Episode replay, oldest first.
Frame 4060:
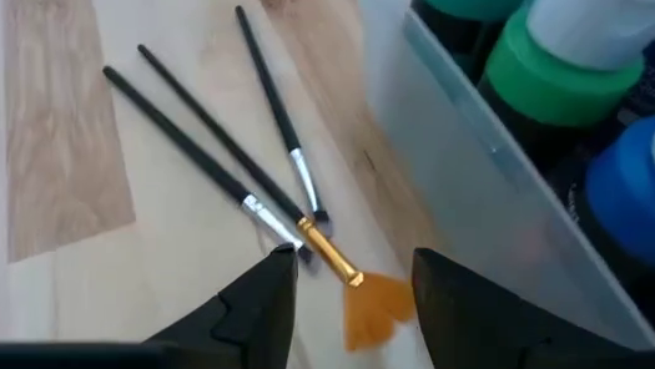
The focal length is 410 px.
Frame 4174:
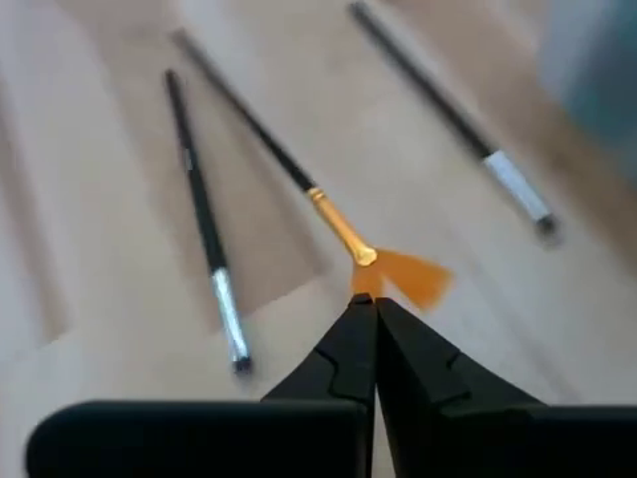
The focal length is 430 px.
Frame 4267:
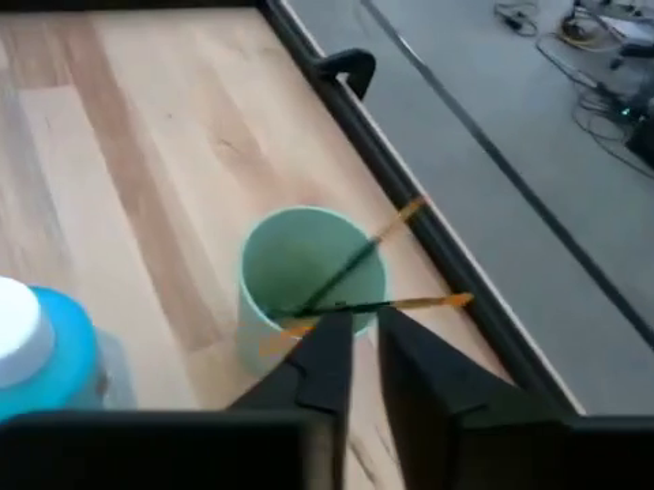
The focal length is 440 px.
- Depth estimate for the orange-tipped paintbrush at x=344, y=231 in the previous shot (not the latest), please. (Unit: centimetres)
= 15.8
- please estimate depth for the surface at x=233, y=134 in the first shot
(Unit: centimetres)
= 18.1
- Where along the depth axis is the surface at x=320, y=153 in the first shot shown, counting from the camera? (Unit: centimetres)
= 17.7
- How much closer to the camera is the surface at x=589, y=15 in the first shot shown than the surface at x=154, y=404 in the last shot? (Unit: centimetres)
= 18.4
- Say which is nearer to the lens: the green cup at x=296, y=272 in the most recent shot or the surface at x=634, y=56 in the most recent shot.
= green cup at x=296, y=272 in the most recent shot
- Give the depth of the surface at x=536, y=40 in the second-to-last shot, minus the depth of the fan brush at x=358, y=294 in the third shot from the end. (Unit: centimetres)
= 4.3
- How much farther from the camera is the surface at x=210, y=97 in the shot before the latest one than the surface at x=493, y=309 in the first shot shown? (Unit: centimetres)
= 12.2
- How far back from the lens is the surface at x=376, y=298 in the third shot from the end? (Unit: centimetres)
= 14.4
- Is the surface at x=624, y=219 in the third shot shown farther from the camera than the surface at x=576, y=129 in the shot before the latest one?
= Yes.
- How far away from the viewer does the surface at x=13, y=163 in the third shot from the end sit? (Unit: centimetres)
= 16.7
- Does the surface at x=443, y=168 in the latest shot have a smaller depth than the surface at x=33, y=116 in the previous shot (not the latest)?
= No.
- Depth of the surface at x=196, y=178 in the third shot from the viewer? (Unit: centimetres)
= 37.5
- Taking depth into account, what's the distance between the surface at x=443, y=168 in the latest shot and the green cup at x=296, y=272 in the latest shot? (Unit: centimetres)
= 181.0
